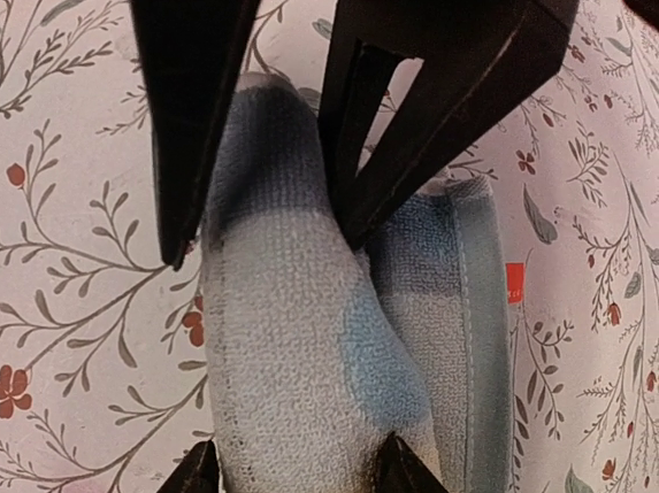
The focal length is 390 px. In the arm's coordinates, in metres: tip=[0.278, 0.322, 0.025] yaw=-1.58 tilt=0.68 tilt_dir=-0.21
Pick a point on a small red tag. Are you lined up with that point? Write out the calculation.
Small red tag: at (514, 270)
Spot straight below the gripper: (297, 458)
Error right in the picture ≈ 0.093 m
Error up in the picture ≈ 0.055 m
Picture right, in the arm's axes = (cos(yaw), sin(yaw)) = (cos(-1.58), sin(-1.58)) = (-0.009, -1.000)
Picture up, in the arm's axes = (-sin(yaw), cos(yaw)) = (1.000, -0.009)
Move = error right × picture right + error up × picture up = 0.093 × (-0.009, -1.000) + 0.055 × (1.000, -0.009) = (0.054, -0.093) m
Target = tip + move = (0.278, 0.322) + (0.054, -0.093) = (0.332, 0.229) m
Distance to move = √(0.054² + (-0.093)²) = 0.108 m
Lined up (within 0.02 m)? 0.108 ≥ 0.02, so no
